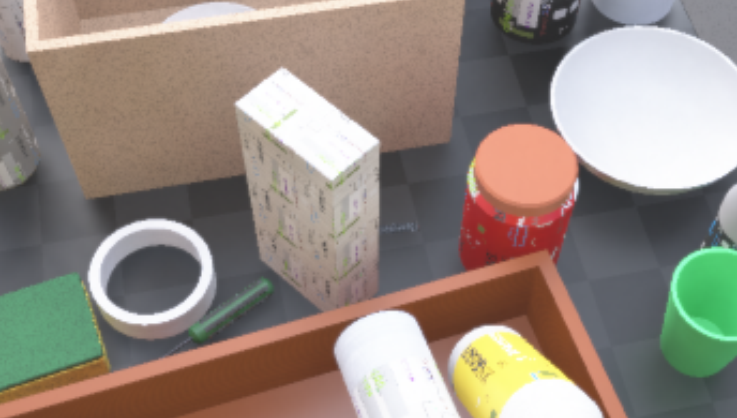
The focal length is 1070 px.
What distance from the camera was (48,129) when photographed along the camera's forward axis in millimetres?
908

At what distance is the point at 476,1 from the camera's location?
991 millimetres

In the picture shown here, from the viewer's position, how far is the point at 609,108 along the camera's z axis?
916 millimetres

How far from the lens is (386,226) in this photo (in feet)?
2.752

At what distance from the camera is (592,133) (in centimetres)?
90.0

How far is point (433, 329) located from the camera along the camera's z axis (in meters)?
0.775

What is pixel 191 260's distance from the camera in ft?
2.743
